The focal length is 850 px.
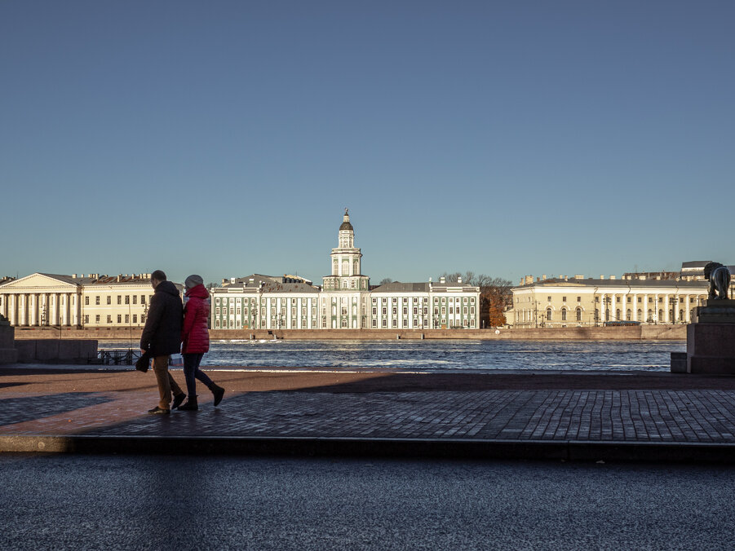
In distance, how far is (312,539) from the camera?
4784 millimetres

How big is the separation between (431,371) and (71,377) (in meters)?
8.39

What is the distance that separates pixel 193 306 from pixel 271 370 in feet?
39.1

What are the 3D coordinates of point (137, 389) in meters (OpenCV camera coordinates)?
(-3.91, 1.93, 14.33)

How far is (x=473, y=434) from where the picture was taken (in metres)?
8.14

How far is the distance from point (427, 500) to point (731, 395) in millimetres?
7739

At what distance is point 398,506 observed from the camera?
567 cm

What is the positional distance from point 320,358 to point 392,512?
45655 mm

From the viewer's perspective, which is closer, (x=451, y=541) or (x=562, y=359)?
(x=451, y=541)

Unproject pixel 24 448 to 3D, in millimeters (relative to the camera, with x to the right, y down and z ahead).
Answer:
(-3252, 1647, 7967)

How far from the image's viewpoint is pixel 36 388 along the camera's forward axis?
14220 mm

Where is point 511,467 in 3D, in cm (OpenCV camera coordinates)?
(119, 160, 716)

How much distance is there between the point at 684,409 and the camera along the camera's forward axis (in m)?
10.2

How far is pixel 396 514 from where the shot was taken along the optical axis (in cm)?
543

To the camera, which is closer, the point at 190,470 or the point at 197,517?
the point at 197,517

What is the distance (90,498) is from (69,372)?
14770 millimetres

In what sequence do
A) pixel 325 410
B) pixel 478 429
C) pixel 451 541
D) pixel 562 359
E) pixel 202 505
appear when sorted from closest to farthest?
pixel 451 541 < pixel 202 505 < pixel 478 429 < pixel 325 410 < pixel 562 359

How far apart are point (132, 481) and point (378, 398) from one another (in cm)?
582

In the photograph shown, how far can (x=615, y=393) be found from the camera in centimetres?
1260

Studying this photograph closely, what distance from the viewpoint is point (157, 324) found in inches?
381

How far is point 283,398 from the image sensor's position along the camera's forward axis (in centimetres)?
1221

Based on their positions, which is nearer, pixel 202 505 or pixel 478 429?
pixel 202 505

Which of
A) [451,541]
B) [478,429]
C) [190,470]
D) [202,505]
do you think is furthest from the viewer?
[478,429]
